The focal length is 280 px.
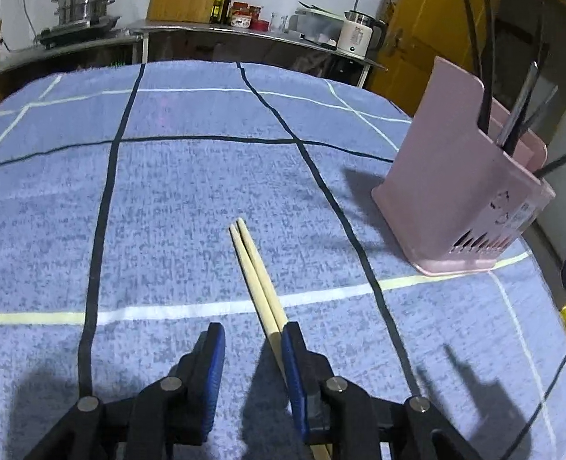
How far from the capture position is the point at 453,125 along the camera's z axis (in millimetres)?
151

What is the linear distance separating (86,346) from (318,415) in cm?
10.3

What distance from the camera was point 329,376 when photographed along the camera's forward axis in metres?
0.082

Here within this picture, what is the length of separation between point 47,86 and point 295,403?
51.4cm

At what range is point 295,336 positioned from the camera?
0.103 metres

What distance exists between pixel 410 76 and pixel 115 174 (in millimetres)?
1674

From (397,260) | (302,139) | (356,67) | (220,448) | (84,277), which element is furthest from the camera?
(356,67)

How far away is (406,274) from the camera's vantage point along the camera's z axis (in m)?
0.181

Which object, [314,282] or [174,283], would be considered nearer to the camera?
[174,283]

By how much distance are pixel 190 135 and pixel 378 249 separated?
0.593ft

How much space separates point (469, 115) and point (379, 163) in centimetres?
15.5

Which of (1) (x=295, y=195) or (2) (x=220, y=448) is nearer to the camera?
(2) (x=220, y=448)

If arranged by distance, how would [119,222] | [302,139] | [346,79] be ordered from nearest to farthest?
[119,222] < [302,139] < [346,79]

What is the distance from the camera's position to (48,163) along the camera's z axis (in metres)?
0.162

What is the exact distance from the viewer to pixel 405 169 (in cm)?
20.4

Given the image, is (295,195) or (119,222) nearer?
(119,222)

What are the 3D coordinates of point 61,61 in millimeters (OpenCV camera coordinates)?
(-895, -768, 729)

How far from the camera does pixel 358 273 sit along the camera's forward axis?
0.168 m

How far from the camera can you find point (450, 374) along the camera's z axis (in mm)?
133

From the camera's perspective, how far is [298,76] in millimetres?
451

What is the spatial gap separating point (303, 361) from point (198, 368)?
0.117 feet

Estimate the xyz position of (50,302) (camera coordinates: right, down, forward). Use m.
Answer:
(-0.115, 0.033, 0.099)

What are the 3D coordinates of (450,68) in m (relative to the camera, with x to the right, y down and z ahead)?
(0.118, -0.113, 0.142)
